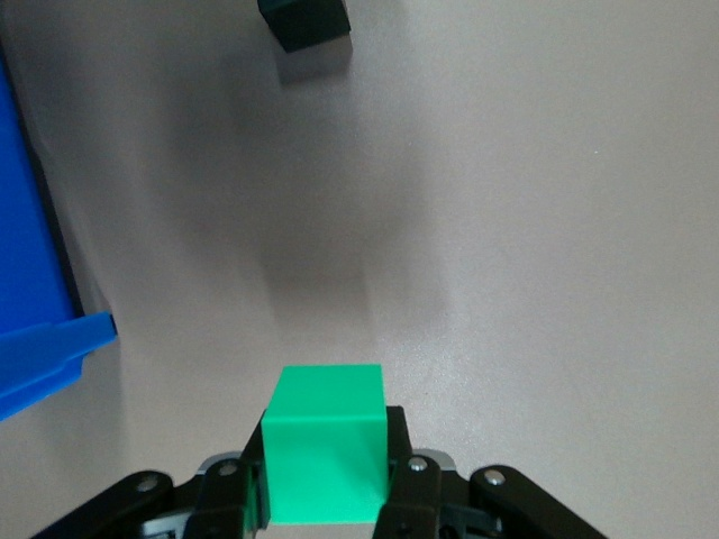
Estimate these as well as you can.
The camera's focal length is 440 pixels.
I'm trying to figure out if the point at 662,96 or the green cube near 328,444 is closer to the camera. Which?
green cube near 328,444
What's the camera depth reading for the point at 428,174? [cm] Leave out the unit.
23
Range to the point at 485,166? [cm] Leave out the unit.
23
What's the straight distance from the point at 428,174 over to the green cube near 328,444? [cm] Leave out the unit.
15
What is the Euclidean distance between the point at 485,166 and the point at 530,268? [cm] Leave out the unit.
6
